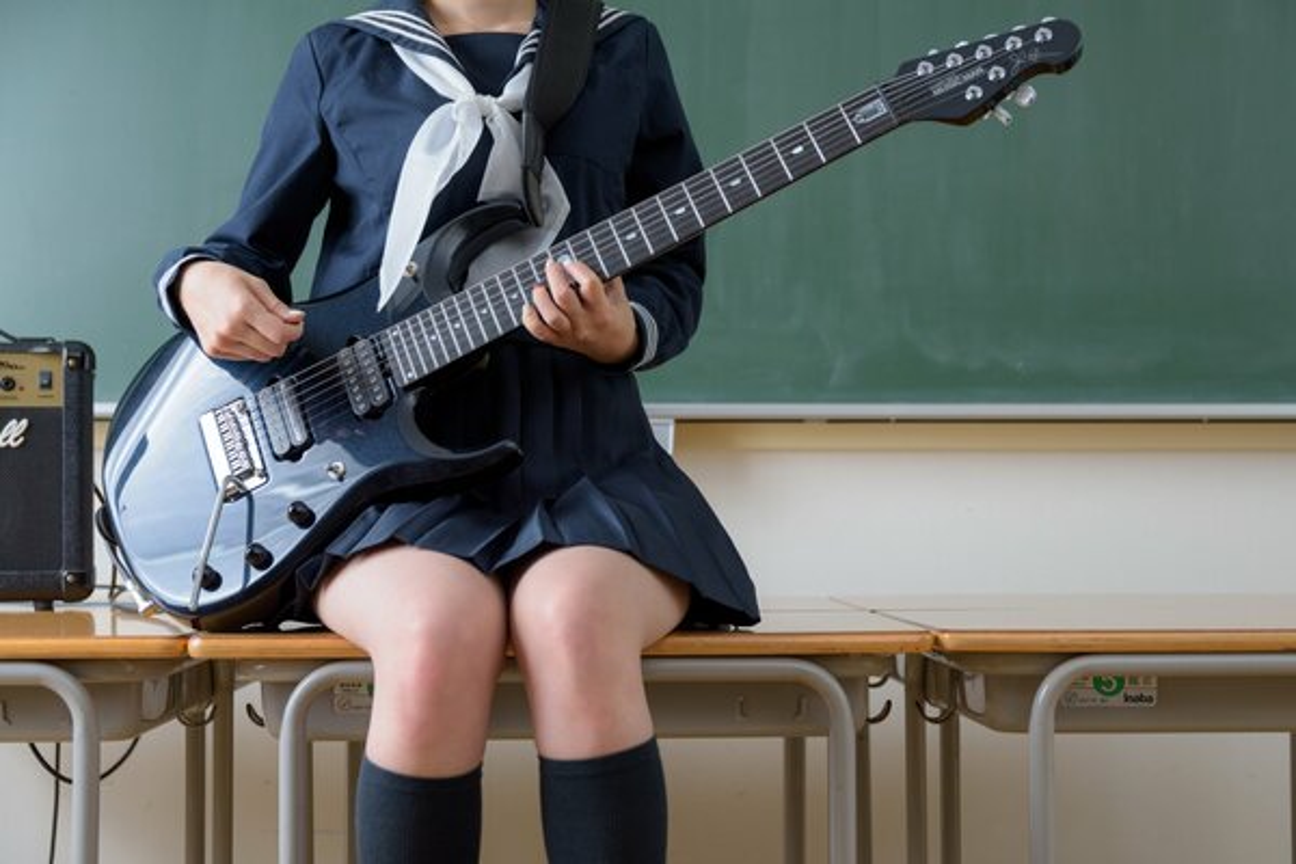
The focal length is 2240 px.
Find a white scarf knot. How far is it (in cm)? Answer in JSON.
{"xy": [452, 156], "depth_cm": 198.2}
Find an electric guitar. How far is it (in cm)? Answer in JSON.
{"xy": [368, 374], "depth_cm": 195.9}
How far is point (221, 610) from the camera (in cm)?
193.9
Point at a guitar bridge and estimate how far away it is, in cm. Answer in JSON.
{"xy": [234, 448], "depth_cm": 198.6}
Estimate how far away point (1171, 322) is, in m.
2.80
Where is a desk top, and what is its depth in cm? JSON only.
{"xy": [761, 638], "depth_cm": 195.7}
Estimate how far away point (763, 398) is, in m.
2.77
